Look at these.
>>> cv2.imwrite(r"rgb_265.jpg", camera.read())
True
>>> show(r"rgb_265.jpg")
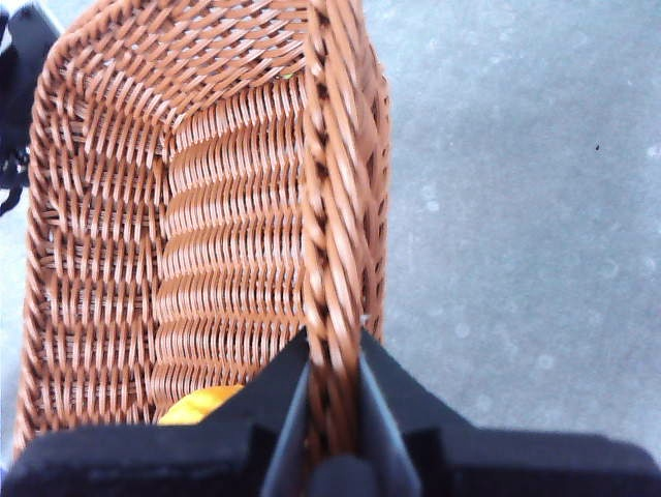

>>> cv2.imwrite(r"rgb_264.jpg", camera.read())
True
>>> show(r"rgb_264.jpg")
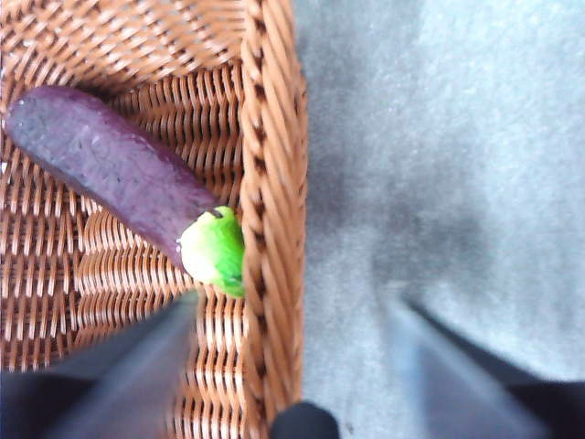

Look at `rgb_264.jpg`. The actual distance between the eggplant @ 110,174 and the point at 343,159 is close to 9 cm.
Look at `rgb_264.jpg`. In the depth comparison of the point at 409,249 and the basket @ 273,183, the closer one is the basket @ 273,183.
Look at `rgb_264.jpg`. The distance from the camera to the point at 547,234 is 14 cm.
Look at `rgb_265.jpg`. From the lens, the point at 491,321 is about 36 cm away.
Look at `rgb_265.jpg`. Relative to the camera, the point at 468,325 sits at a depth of 36 cm.
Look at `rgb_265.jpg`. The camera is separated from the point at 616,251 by 34 cm.
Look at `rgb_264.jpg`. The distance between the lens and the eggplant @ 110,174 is 16 cm.
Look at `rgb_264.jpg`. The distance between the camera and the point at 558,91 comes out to 14 cm.
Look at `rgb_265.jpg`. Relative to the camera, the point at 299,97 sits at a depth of 23 cm.
